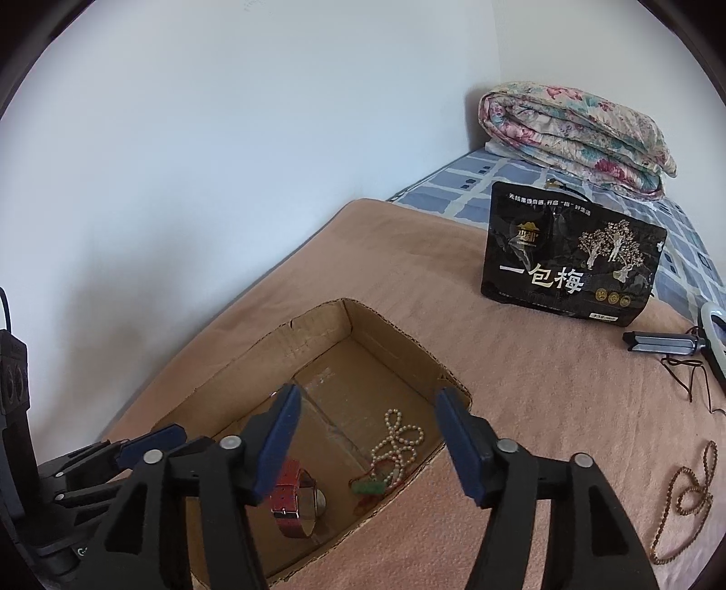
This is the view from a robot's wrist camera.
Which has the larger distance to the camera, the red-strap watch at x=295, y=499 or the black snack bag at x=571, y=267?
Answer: The black snack bag.
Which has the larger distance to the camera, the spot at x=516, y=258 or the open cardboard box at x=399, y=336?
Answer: The spot at x=516, y=258.
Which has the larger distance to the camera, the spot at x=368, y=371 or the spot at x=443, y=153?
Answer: The spot at x=443, y=153.
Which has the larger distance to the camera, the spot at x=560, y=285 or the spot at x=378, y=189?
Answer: The spot at x=378, y=189.
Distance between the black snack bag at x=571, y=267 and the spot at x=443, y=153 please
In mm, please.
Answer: 640 mm.
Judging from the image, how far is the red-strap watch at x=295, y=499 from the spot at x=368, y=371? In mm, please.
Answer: 149 mm.
